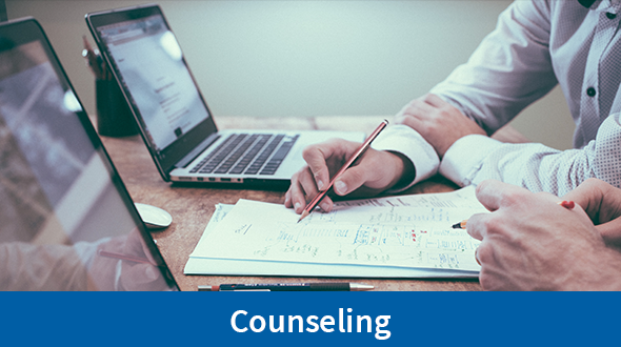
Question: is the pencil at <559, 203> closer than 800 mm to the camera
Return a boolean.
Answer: true

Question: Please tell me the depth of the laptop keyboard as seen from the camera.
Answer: Its depth is about 641 mm.

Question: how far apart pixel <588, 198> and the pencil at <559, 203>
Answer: approx 47 mm

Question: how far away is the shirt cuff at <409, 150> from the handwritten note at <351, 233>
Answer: Roughly 177 mm in a straight line.

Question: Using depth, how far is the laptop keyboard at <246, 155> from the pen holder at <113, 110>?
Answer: They're about 251 mm apart.

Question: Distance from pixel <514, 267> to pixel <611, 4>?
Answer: Close to 398 mm.

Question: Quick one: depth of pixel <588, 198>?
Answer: I'd estimate 421 mm.

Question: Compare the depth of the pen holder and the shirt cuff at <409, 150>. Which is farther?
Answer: I think the pen holder.

